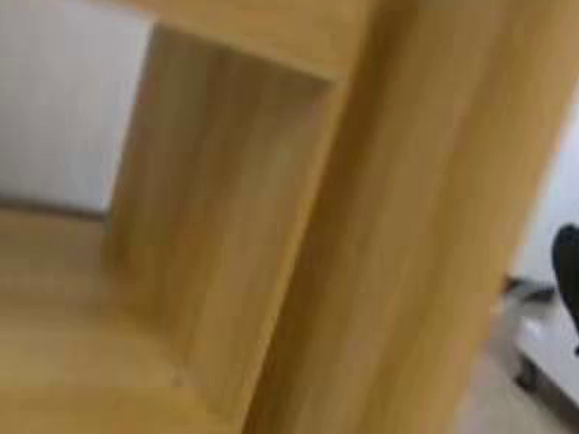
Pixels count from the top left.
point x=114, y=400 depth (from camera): 28.1 inches
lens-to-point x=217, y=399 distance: 30.4 inches
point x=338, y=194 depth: 31.0 inches
